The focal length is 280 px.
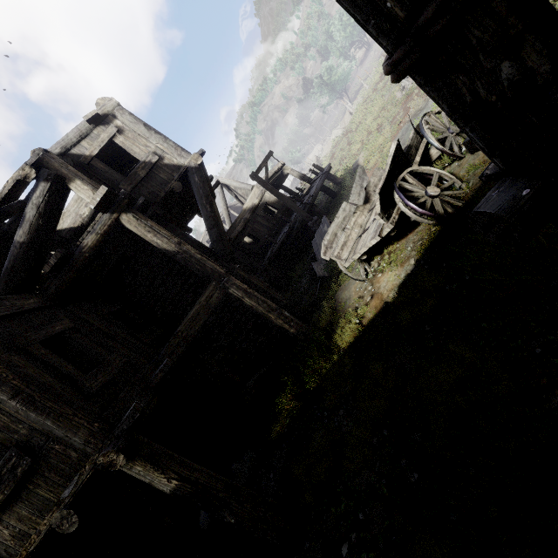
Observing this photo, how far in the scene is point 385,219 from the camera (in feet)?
14.1

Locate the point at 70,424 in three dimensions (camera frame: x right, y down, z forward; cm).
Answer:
(-275, 191, 367)

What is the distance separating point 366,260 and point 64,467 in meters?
6.29

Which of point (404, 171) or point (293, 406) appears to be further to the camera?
point (293, 406)

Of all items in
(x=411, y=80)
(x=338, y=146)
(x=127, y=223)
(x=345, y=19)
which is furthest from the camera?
(x=345, y=19)

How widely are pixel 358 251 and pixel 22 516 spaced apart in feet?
20.4

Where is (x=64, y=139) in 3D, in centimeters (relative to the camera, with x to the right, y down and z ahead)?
(-595, -388, 773)

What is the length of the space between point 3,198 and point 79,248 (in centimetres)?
160

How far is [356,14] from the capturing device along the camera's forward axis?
3.71 ft

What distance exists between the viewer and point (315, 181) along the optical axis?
1872 centimetres

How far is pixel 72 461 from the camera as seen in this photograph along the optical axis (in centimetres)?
375

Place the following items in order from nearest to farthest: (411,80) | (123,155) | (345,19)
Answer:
(123,155)
(411,80)
(345,19)

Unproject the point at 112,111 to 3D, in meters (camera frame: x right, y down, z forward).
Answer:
(-4.71, -4.76, 7.92)

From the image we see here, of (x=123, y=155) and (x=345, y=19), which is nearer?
(x=123, y=155)

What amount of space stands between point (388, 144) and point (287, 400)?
1195 centimetres

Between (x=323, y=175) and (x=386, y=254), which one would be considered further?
(x=323, y=175)

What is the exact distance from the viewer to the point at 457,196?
4371 mm

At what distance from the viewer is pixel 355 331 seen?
5.41 metres

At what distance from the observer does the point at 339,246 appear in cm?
576

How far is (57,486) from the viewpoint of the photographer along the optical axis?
3734mm

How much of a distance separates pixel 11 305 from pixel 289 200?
10678 mm

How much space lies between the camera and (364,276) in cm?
595

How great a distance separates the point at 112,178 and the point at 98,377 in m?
5.96
